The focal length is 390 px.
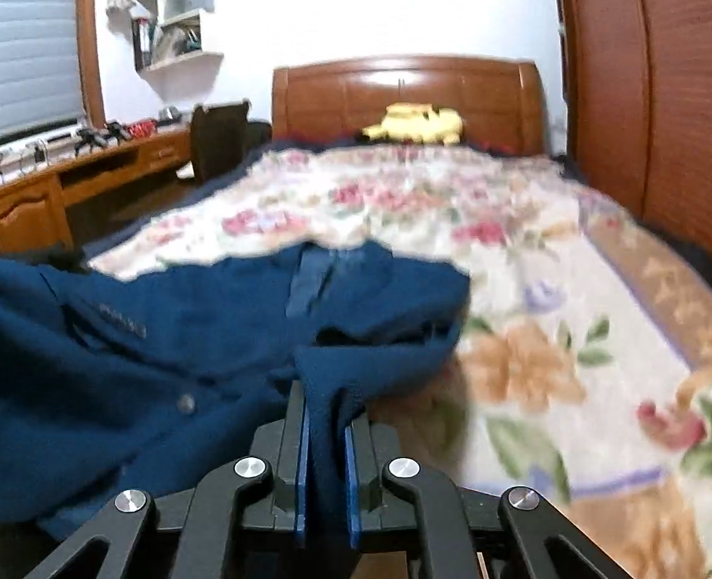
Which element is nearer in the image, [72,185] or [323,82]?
[72,185]

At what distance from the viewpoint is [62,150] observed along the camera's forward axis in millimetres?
1409

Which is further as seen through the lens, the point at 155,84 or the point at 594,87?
the point at 155,84

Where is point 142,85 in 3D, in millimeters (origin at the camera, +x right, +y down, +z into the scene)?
(-1270, -1253, 1908)

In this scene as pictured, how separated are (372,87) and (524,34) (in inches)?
32.86

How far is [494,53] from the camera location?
62.74 inches

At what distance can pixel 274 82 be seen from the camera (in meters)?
1.84

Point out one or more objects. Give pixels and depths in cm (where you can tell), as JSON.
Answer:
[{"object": "blanket", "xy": [610, 367]}, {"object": "shirt", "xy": [139, 354]}, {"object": "wooden desk", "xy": [44, 191], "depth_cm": 107.8}, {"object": "dark chair", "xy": [221, 135], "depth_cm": 155.3}]

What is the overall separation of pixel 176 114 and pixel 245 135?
25.75 inches

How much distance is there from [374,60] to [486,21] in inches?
24.26

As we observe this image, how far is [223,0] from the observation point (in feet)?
5.51

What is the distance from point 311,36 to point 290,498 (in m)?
2.15

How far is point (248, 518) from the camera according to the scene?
6.1 centimetres

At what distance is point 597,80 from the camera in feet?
3.17

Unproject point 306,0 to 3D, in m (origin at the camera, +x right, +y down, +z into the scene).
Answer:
(-0.223, -1.510, 1.639)

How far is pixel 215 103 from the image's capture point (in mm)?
1970

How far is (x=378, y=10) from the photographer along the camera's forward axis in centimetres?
161.1

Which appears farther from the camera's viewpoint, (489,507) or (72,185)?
(72,185)
